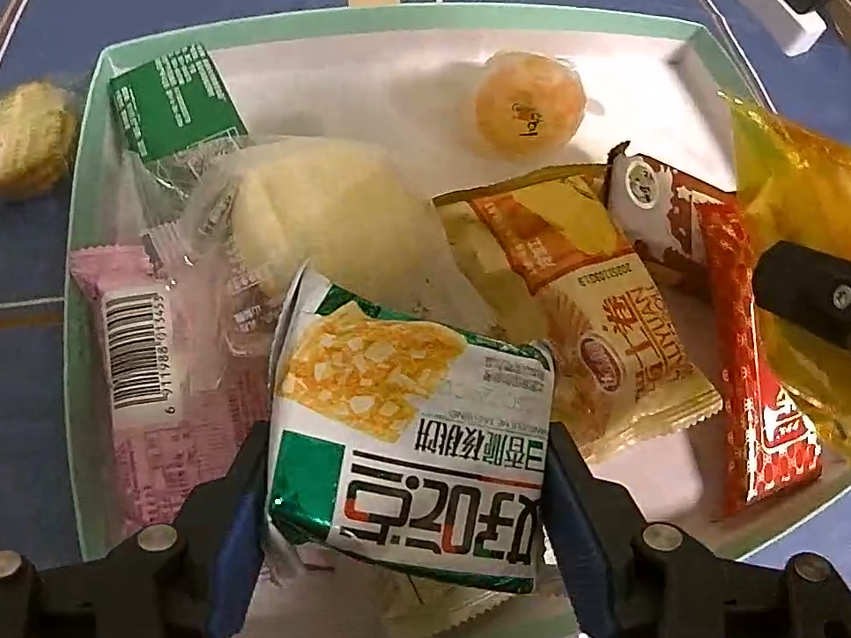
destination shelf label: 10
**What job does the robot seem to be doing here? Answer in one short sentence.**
It seems to be picking up or placing packaged snacks in a shallow box.

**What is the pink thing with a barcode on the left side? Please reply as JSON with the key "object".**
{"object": "pink wrapped packet"}

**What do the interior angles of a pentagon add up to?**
540 degrees

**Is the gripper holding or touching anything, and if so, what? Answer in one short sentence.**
The gripper is holding a green-and-white packet with Chinese writing and a picture of a biscuit on it.

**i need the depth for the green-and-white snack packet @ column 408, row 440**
Approx. 99mm.

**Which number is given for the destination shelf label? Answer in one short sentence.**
The destination shelf label is 10.

